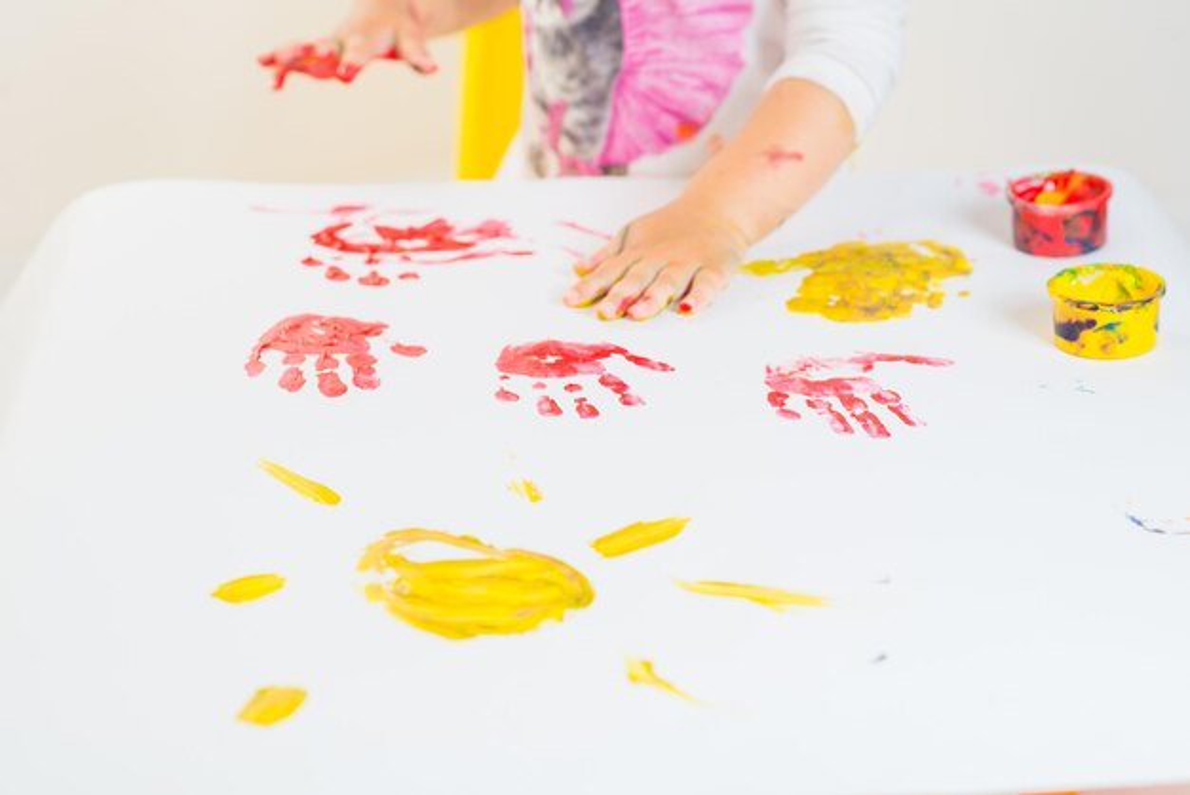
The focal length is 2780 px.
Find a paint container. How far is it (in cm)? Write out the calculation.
Pixel: (1105, 310)
Edge pixels: (1054, 312), (1158, 307)
Apparent size = √((1158 - 1054)² + (312 - 307)²) = 104 px
True size ≈ 5.8 cm
Depth = focal length · true size / apparent size = 2780 · 5.8 / 104 = 155.0 cm
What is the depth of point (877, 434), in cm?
145.6
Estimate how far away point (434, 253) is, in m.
1.708
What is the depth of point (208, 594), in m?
1.324
